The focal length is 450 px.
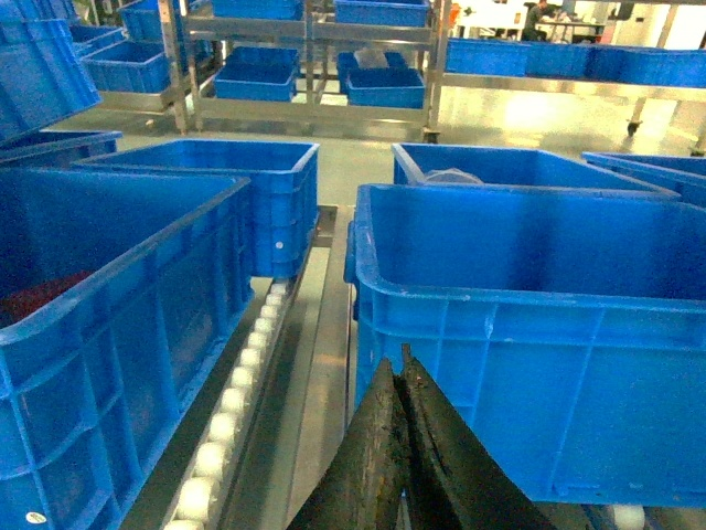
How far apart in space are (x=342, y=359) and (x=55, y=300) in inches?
12.83

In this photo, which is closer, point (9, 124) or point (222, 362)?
point (222, 362)

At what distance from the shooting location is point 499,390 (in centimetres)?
27.6

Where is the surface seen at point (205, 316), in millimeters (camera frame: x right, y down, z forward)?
(-156, 41, 442)

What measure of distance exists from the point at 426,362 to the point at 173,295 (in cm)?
21.4

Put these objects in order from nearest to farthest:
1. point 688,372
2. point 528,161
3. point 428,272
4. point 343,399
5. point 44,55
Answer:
point 688,372
point 343,399
point 428,272
point 44,55
point 528,161

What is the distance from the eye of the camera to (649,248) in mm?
579

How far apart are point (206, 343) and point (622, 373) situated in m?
0.36

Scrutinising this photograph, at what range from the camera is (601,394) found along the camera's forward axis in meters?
0.28

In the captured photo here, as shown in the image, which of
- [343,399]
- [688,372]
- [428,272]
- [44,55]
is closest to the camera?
[688,372]

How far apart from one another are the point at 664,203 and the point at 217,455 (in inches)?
23.40

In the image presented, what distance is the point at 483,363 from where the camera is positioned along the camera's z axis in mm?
264

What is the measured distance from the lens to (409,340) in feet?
0.86

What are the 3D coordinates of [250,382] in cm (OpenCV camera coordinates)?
(-11.3, 10.9, 44.7)

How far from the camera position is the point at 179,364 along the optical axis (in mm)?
376

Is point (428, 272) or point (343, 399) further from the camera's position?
point (428, 272)

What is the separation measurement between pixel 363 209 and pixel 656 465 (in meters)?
0.31

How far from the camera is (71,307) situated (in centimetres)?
21.9

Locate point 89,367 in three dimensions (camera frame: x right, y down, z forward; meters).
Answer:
(-0.152, 0.052, 0.247)

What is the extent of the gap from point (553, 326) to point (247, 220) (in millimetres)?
465

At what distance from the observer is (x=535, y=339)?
0.26 m

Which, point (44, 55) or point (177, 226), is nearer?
point (177, 226)

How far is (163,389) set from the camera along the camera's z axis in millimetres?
346
